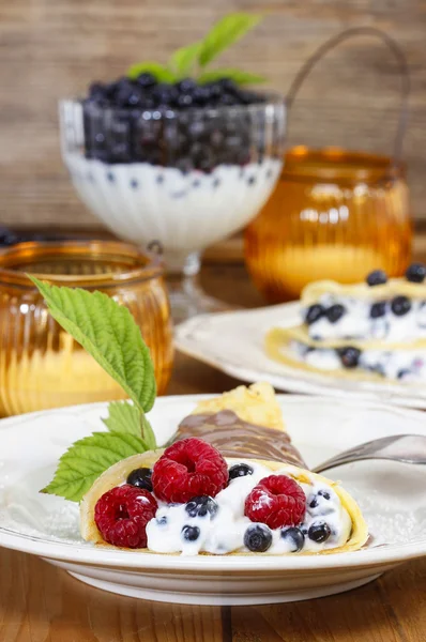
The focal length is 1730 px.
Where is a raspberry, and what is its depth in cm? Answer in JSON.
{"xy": [188, 472], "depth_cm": 51.2}
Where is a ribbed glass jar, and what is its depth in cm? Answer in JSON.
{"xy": [329, 222], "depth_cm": 89.6}
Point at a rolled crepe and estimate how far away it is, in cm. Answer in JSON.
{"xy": [273, 467], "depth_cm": 53.1}
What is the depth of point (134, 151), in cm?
84.0
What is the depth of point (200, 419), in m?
0.591
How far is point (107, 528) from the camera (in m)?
0.510
